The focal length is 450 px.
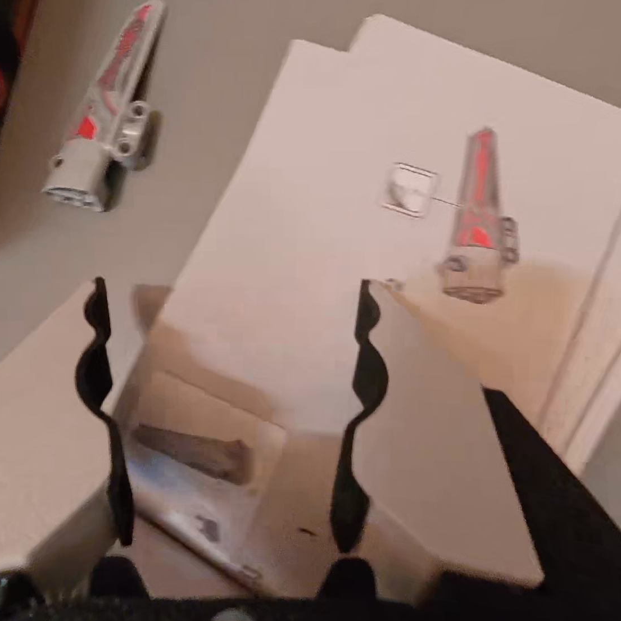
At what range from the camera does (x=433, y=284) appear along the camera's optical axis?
15.9cm

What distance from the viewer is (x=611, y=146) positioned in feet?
0.545

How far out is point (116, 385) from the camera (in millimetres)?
85

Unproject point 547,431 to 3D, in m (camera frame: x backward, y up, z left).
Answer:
(-0.154, -0.038, -0.071)

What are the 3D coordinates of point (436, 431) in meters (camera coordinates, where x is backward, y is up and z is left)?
(-0.085, -0.022, -0.022)

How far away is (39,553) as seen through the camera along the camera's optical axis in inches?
2.14

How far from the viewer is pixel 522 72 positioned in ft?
0.557

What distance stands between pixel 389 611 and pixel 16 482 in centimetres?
5.6

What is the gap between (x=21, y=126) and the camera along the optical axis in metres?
0.169

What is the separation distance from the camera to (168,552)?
14.2 cm

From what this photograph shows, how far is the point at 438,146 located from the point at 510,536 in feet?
0.432

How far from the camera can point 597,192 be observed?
16.4 cm

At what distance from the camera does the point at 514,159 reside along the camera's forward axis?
16.6cm

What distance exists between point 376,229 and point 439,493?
105mm

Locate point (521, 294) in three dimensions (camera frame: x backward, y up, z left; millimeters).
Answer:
(-159, 4, -65)
